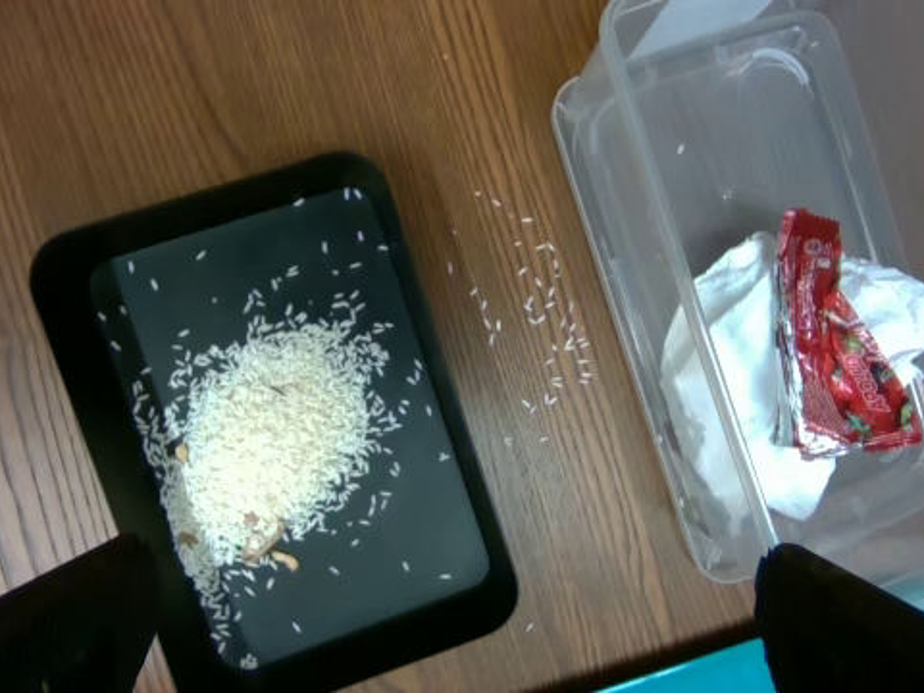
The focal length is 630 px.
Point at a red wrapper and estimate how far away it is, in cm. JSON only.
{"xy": [847, 407], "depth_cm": 33.2}
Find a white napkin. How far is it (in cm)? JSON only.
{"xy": [907, 310], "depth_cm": 34.4}
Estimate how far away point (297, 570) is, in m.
0.362
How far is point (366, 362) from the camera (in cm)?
36.3
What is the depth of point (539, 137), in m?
0.375
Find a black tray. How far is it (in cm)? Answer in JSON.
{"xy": [380, 615], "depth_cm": 36.9}
